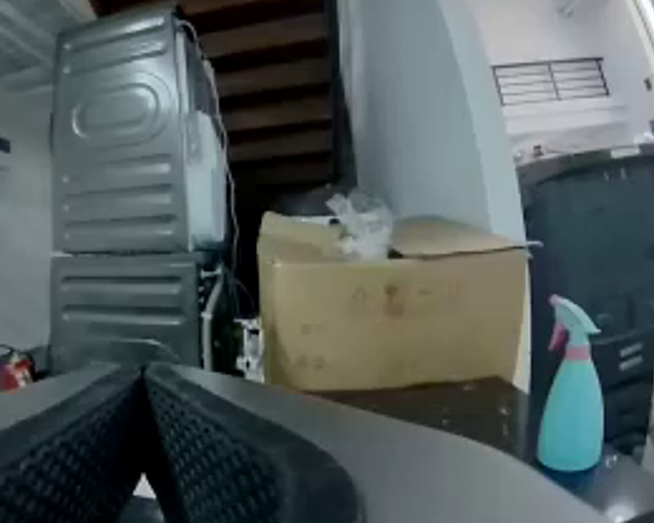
Which one's nearer, point [129, 255] or point [333, 121]? Return JSON.
Answer:
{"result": "point [129, 255]"}
Not the pixel distance, the real one: how far is point [333, 36] from point [129, 255] in cm? Roughly is fine. Return JSON.
Answer:
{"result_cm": 159}
Depth of point [272, 345] from the viewer in cm? Roughly is fine. Return JSON.
Answer:
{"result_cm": 81}
How far is point [318, 6] from where the picture was taken in cm? Roughly is fine. Return JSON.
Answer:
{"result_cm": 177}
At what distance from the camera does point [79, 302] appear in cm? Roughly is fine. Return JSON.
Answer:
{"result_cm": 99}
depth from camera for point [333, 36]
Use cm. Roughly is fine. Return JSON.
Answer:
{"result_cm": 186}
Tell me the distance from the camera to point [401, 194]. Use cm. Roughly is fine. Return JSON.
Answer:
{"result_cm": 179}
